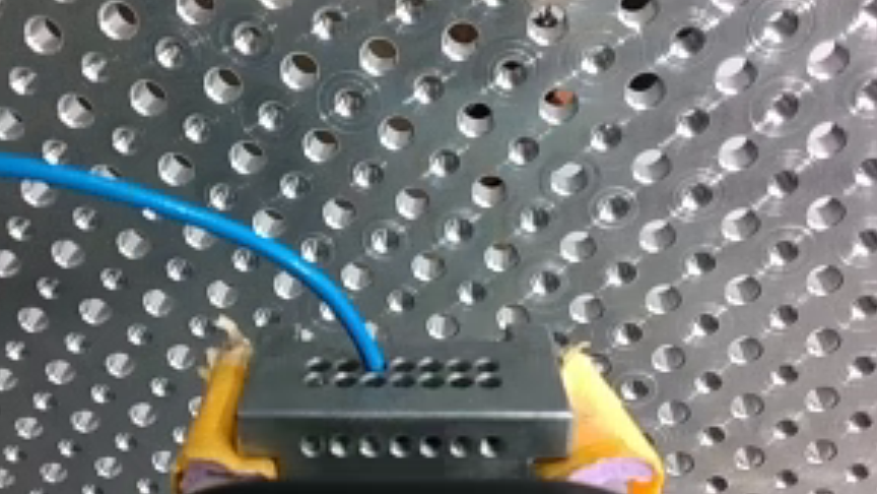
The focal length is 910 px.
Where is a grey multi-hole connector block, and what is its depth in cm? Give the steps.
Location: (461, 413)
Opposite edges: (242, 405), (567, 405)
Apparent size = 567 - 242 = 325 px
Physical size: about 4.0 cm
Distance = focal length * physical size / apparent size = 910 * 4.0 / 325 = 11.2 cm
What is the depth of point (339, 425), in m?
0.112
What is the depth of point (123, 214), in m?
0.251
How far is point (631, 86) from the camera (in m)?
0.219
